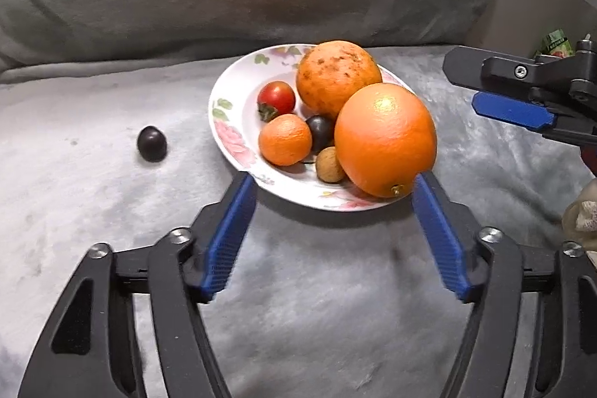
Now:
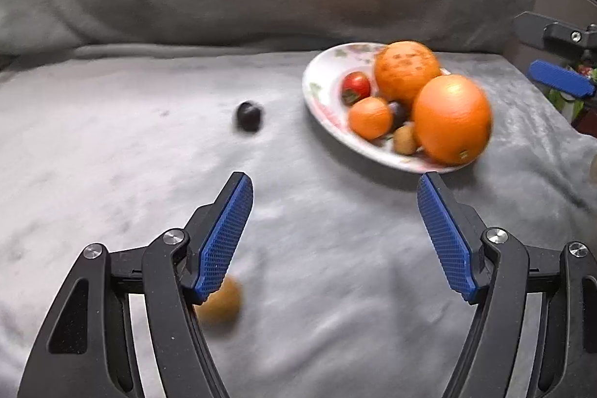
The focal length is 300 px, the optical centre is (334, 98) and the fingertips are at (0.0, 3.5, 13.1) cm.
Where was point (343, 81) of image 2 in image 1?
[260, 93]
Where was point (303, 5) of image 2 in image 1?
[218, 5]
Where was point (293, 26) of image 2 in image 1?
[211, 30]
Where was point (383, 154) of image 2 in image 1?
[298, 186]
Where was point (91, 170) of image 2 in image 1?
[9, 209]
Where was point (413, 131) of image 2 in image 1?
[336, 156]
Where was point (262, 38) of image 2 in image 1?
[182, 46]
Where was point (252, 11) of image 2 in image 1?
[162, 18]
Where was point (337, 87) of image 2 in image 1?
[253, 101]
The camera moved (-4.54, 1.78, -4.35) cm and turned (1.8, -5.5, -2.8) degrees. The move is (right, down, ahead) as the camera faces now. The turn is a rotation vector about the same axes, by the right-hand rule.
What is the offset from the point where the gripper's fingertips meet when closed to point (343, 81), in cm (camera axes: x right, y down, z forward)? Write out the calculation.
In image 1: (260, 93)
Lens distortion: small
Without the rotation = (260, 93) rotated by (-1.8, 5.5, 2.8) degrees = (290, 100)
Disparity in x = 290 - 343 = -53 px
Pixels from centre = 290 - 334 = -44 px
Depth = (focal length * move right - pixels from centre * move ahead) / disparity = (300 * (-4.54) - (-44) * (-4.35)) / (-53) = (-1362 - 191.4) / (-53) = -1553.4 / (-53) = 29.3 cm
Right of the camera = (x - centre x) * depth / focal length = (343 - 334) * 29.3 / 300 = 0.9 cm
Down from the camera = (y - centre y) * depth / focal length = (81 - 98) * 29.3 / 300 = -1.7 cm
From the fingertips = (right, down, depth) - fingertips = (0.9, -1.7, 29.3) - (0.0, 3.5, 13.1) = (0.9, -5.2, 16.2) cm
Would the fingertips close on that exact spot? no
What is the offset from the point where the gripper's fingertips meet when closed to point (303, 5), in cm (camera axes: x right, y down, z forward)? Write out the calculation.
In image 1: (218, 5)
Lens distortion: too large to triangulate
Depth ≈ 31.3 cm
Right of the camera ≈ -3.4 cm
Down from the camera ≈ -10.1 cm
From the fingertips = (right, down, depth) - fingertips = (-3.4, -10.1, 31.3) - (0.0, 3.5, 13.1) = (-3.4, -13.6, 18.2) cm
Would the fingertips close on that exact spot? no
